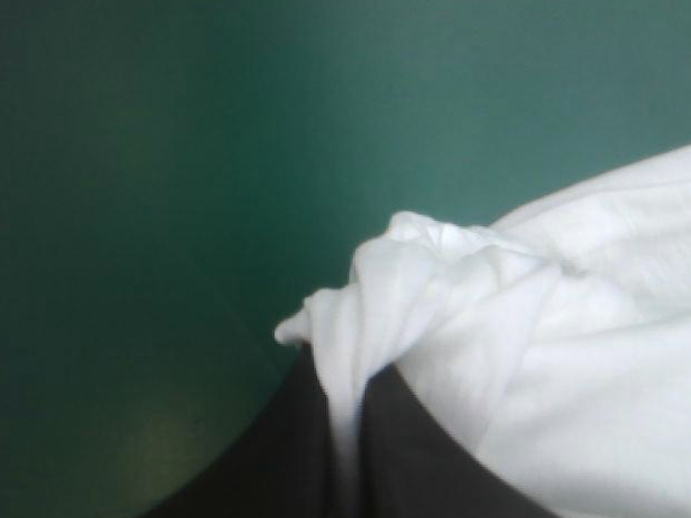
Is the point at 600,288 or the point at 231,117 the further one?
the point at 231,117

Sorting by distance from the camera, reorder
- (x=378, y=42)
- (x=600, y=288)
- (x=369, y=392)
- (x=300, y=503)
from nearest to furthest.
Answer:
(x=300, y=503), (x=369, y=392), (x=600, y=288), (x=378, y=42)

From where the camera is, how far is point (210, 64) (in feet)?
0.749

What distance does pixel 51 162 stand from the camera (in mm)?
233

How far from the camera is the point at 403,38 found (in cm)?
21.7

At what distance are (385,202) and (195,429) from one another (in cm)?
11.3

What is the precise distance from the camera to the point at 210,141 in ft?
0.733

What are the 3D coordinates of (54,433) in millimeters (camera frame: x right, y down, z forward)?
(-115, 69, 224)

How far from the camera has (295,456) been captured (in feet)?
0.243

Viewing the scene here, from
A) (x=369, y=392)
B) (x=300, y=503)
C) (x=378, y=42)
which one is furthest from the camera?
(x=378, y=42)

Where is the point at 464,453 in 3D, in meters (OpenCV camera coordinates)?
(0.016, 0.026, 0.076)

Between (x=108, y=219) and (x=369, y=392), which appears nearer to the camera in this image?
(x=369, y=392)

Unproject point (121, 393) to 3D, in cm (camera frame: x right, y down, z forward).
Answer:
(-8.7, 5.2, 21.7)

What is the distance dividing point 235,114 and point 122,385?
4.58 inches

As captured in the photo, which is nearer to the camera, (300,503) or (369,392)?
(300,503)

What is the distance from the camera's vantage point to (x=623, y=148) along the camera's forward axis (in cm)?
20.1

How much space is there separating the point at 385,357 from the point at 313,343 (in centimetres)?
1.5

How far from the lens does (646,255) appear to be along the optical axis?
0.581 feet

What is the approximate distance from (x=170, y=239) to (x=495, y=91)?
0.141 meters

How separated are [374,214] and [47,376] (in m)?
0.147

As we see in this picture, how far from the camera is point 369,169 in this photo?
8.40 inches

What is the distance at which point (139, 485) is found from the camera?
0.215 metres

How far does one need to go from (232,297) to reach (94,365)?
0.199 ft
